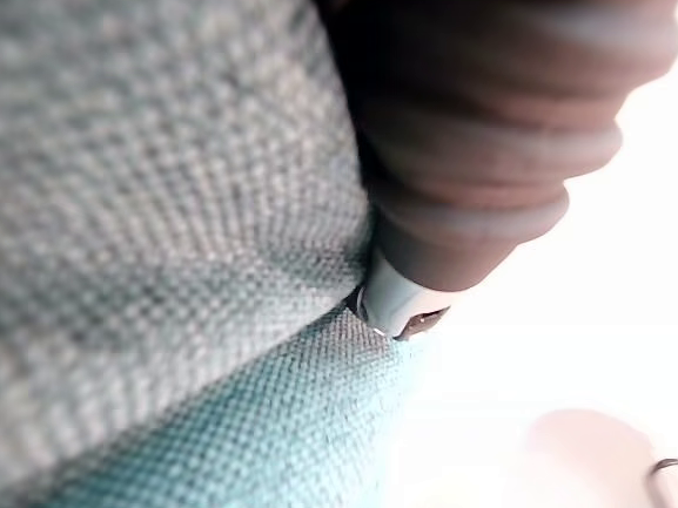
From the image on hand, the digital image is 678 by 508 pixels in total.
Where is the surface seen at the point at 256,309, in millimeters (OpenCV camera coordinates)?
(-16, 11, 68)

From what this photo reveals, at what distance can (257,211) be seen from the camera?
63mm

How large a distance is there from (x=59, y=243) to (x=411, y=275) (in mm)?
58

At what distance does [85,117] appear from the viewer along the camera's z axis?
47 millimetres

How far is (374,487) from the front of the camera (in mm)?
81

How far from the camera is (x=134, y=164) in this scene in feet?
0.16

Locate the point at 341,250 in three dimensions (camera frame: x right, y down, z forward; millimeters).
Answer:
(0, -1, 74)

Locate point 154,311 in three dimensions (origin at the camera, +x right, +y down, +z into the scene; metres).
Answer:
(-0.029, 0.009, 0.056)

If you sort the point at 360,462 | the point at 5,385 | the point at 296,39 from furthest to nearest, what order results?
1. the point at 360,462
2. the point at 296,39
3. the point at 5,385

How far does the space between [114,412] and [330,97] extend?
0.204 feet

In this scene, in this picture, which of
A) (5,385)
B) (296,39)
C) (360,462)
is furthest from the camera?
(360,462)

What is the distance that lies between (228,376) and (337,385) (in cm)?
2.4

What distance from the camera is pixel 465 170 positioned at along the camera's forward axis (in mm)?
61

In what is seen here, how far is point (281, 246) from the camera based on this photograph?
70 millimetres

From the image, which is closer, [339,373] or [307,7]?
[307,7]

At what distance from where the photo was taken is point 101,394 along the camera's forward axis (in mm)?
47

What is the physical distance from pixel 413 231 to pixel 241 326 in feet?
0.12

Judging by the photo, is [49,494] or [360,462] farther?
[360,462]

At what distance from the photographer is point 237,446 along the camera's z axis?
0.223ft

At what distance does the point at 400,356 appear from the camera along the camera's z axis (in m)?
0.09

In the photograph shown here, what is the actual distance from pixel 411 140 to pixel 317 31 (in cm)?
2.2

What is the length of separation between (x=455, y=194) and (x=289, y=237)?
0.105 feet
